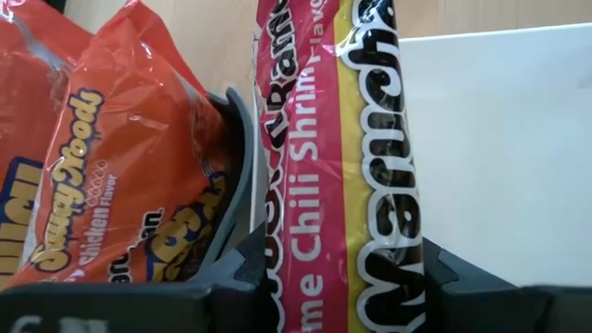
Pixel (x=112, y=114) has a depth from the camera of 3.6 inches.
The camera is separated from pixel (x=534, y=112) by 6.6 inches.
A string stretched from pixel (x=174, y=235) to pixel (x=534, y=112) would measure 7.7 inches.
